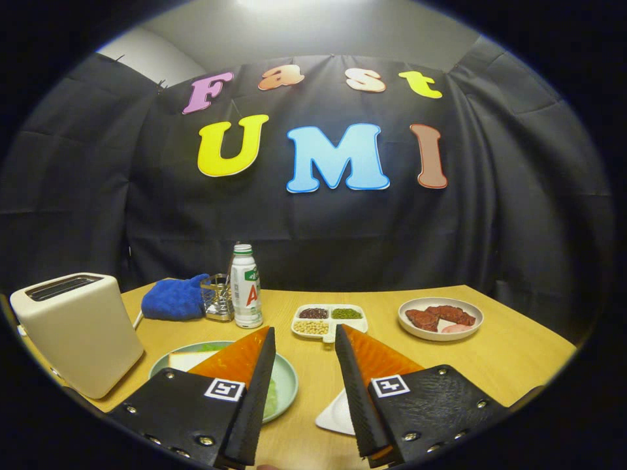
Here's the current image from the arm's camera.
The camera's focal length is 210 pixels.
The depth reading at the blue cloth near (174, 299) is 394 mm.
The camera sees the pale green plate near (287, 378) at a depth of 225 mm.
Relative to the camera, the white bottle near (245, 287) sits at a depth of 406 mm.
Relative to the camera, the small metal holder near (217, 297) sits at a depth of 436 mm.
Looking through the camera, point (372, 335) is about 386 mm away.
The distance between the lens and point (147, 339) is 280 mm.
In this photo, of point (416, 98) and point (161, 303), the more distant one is point (416, 98).
